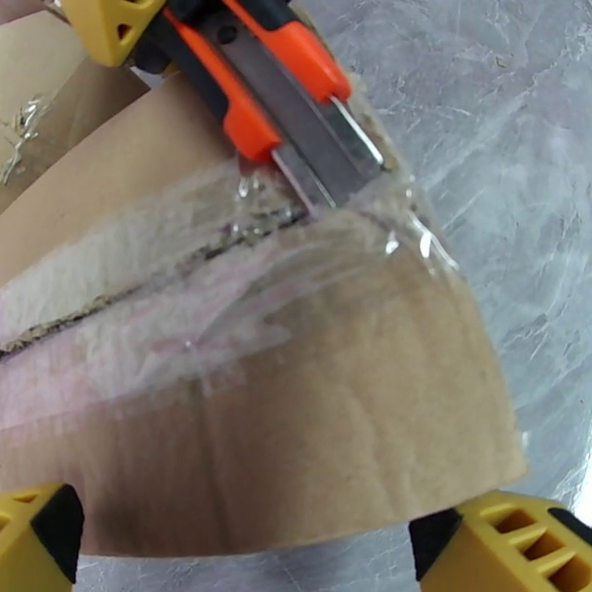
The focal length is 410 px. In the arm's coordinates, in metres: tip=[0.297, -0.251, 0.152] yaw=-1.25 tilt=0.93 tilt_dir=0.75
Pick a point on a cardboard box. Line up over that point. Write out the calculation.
Cardboard box: pixel (18, 93)
Going straight down, the gripper lands at: (259, 506)
Gap right in the picture ≈ -0.110 m
Gap up in the picture ≈ 0.168 m
Picture right, in the arm's axes = (cos(yaw), sin(yaw)) = (cos(-1.25), sin(-1.25)) = (0.315, -0.949)
Picture up, in the arm's axes = (-sin(yaw), cos(yaw)) = (0.949, 0.315)
Move = gap right * picture right + gap up * picture up = -0.110 * (0.315, -0.949) + 0.168 * (0.949, 0.315) = (0.125, 0.157) m
Target = tip + move = (0.297, -0.251) + (0.125, 0.157) = (0.422, -0.094) m
Distance to move = sqrt(0.125^2 + 0.157^2) = 0.201 m
Lined up before moving (within 0.02 m)? 0.201 >= 0.02, so no
